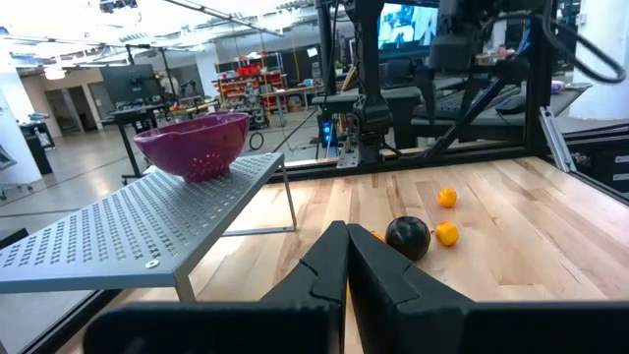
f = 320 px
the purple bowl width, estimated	4.8 inches
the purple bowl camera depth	15.2 inches
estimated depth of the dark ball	15.8 inches
